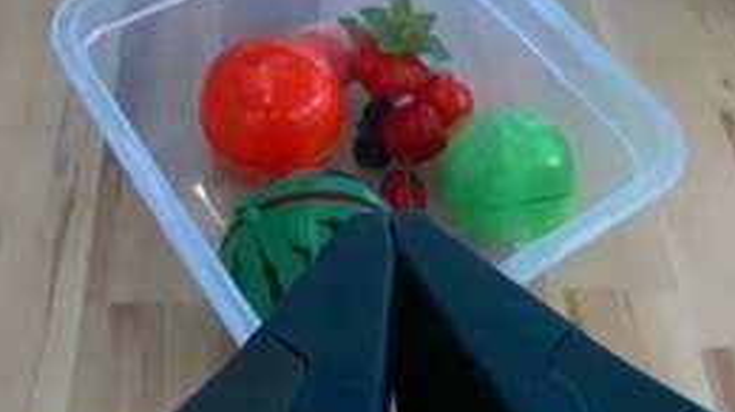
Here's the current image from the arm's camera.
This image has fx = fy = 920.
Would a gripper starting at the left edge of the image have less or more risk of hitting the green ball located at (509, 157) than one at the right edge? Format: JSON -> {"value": "less"}
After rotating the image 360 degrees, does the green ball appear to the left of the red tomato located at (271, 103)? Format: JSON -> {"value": "no"}
